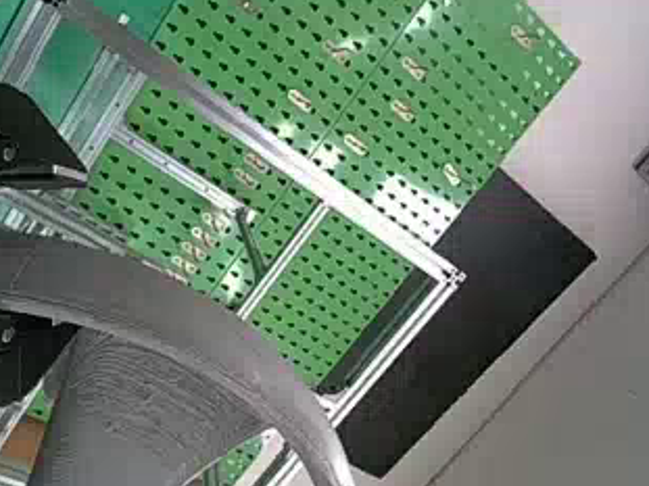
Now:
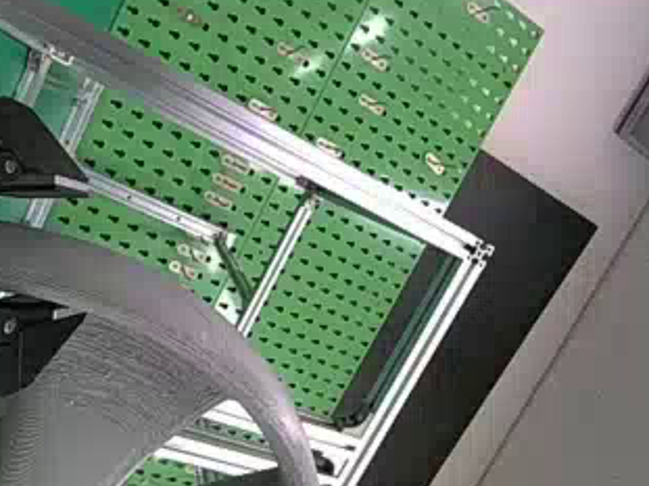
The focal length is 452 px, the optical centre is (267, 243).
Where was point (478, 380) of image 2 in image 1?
[457, 380]
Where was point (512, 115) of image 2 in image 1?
[535, 138]
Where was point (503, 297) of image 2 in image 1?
[494, 308]
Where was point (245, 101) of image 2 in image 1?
[285, 90]
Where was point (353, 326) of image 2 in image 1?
[349, 312]
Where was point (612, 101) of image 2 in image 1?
[637, 139]
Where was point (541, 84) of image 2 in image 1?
[570, 113]
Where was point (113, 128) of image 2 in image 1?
[161, 98]
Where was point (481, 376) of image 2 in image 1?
[459, 376]
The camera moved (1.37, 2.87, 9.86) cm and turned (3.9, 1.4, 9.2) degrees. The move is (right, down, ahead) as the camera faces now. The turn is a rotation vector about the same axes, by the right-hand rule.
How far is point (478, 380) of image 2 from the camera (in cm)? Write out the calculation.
In image 1: (457, 380)
Lens distortion: small
Without the rotation = (457, 380) rotated by (-3.9, -1.4, -9.2) degrees = (470, 381)
Shift in x = 470 - 478 = -8 px, too small to triangulate
Estimated depth ≈ 160.5 cm
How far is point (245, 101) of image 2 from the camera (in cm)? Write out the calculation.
In image 1: (285, 90)
Lens distortion: small
Without the rotation = (285, 90) rotated by (-3.9, -1.4, -9.2) degrees = (252, 123)
Shift in y = 123 - 101 = 22 px
Pixels from centre = 123 - 243 = -120 px
Depth = (focal length × move down - pixels from centre × move ahead) / shift = (452 × 2.87 - (-120) × 9.86) / 22 = (1297.24 - (-1183.2)) / 22 = 2480.44 / 22 = 112.7 cm
